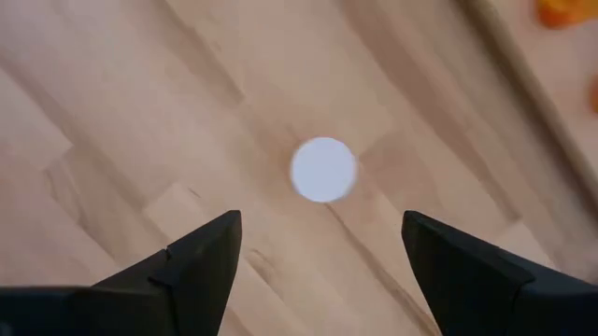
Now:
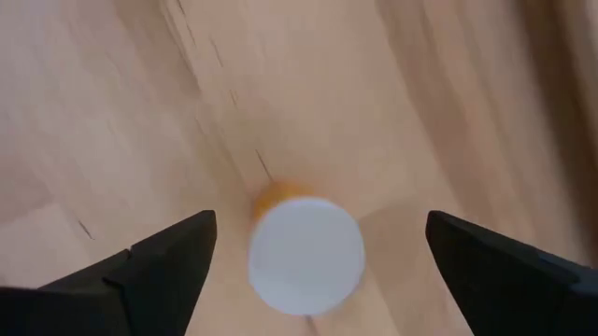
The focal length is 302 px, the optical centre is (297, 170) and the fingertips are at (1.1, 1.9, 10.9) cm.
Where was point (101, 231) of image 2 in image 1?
[204, 192]
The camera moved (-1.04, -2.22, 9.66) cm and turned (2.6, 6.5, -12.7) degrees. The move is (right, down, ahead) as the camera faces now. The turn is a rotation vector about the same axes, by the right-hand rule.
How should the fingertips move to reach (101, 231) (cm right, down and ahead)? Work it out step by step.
Same point in image 1: (204, 192)
Lens distortion: small
Without the rotation = (204, 192) rotated by (-2.6, -6.5, 12.7) degrees = (161, 181)
Disparity in x = 161 - 101 = 60 px
Pixels from centre = 161 - 297 = -136 px
Depth = (focal length × move right - pixels from centre × move ahead) / disparity = (302 × (-1.04) - (-136) × 9.66) / 60 = (-314.08 - (-1313.76)) / 60 = 999.68 / 60 = 16.7 cm
Right of the camera = (x - centre x) × depth / focal length = (101 - 297) × 16.7 / 302 = -10.8 cm
Down from the camera = (y - centre y) × depth / focal length = (231 - 170) × 16.7 / 302 = 3.4 cm
From the fingertips = (right, down, depth) - fingertips = (-10.8, 3.4, 16.7) - (1.1, 1.9, 10.9) = (-11.9, 1.5, 5.8) cm
Between the fingers? no
